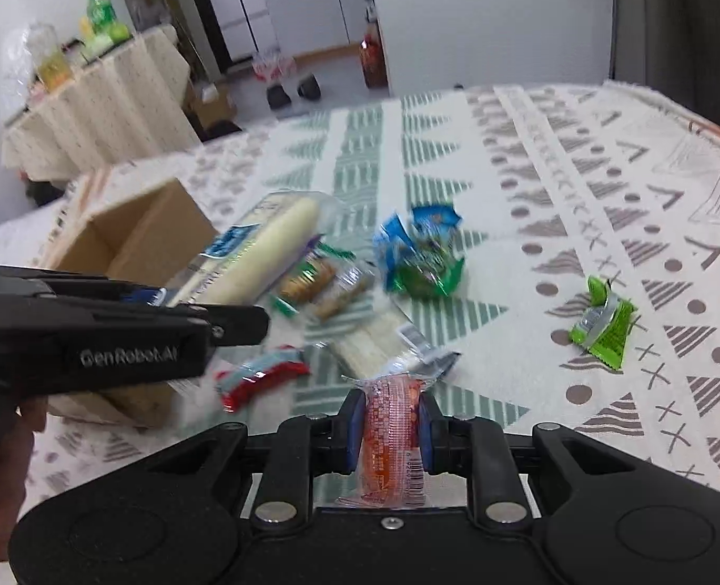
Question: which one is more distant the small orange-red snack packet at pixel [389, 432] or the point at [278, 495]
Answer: The small orange-red snack packet at pixel [389, 432]

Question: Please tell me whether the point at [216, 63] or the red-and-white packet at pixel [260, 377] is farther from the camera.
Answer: The point at [216, 63]

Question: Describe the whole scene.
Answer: A black gripper holds a small wrapped item above a table covered with a patterned cloth. Several colourful wrapped items are scattered on the table near a cardboard box, and another gripper arm reaches in from the left. Behind the table are a second covered table with items on it and a pair of dark shoes on the floor.

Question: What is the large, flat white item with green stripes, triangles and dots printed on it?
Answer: It is a patterned tablecloth.

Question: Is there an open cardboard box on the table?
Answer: Yes, an open brown cardboard box is on the left side of the table.

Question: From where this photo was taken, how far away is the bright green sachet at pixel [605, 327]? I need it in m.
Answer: 0.221 m

